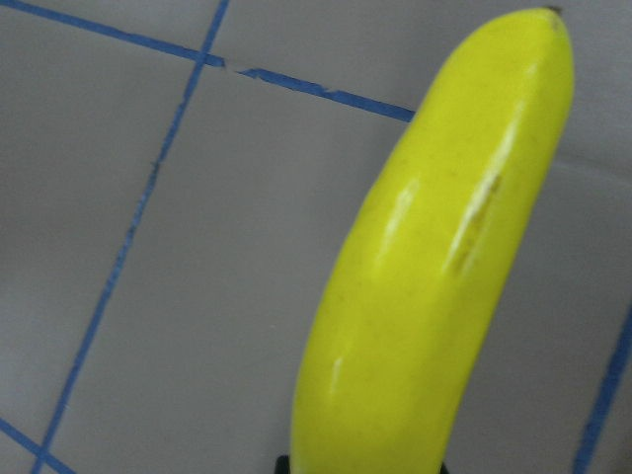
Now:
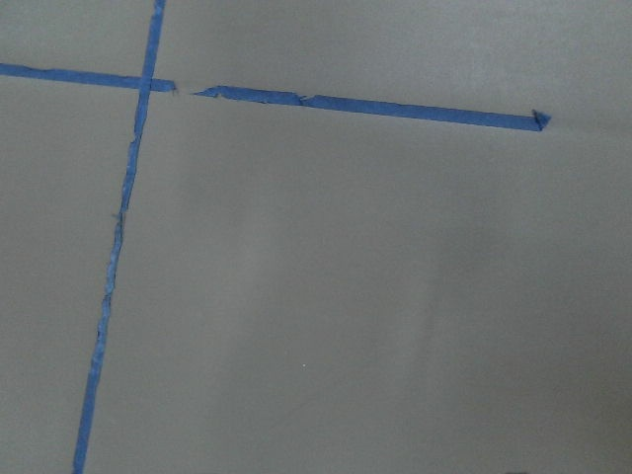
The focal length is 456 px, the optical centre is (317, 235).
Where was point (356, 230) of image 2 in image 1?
[345, 216]
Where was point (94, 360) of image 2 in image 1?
[109, 280]
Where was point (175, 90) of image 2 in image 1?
[223, 66]
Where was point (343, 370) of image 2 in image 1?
[303, 338]
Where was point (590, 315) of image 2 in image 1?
[544, 343]
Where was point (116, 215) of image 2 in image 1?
[153, 163]
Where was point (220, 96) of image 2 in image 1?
[258, 77]
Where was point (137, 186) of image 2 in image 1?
[175, 142]
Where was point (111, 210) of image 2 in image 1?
[150, 158]
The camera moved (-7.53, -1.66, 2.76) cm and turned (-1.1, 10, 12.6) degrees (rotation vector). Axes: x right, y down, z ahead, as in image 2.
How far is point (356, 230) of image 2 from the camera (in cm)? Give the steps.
Match in image 1: (345, 216)
Lens distortion: small
With the camera's turn undone = (345, 216) rotated by (1.1, -10, -12.6) degrees = (260, 210)
Shift in x = 260 − 356 = -96 px
Pixels from centre = 260 − 317 = -57 px
Depth = (focal length × move right − pixels from centre × move ahead) ÷ shift = (456 × (-7.53) − (-57) × 2.76) ÷ (-96) = (-3433.68 − (-157.32)) ÷ (-96) = -3276.36 ÷ (-96) = 34.1 cm
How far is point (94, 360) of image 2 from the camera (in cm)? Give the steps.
Match in image 1: (109, 280)
Lens distortion: small
With the camera's turn undone = (109, 280) rotated by (1.1, -10, -12.6) degrees = (21, 333)
Shift in x = 21 − 94 = -73 px
Pixels from centre = 21 − 317 = -296 px
Depth = (focal length × move right − pixels from centre × move ahead) ÷ shift = (456 × (-7.53) − (-296) × 2.76) ÷ (-73) = (-3433.68 − (-816.96)) ÷ (-73) = -2616.72 ÷ (-73) = 35.8 cm
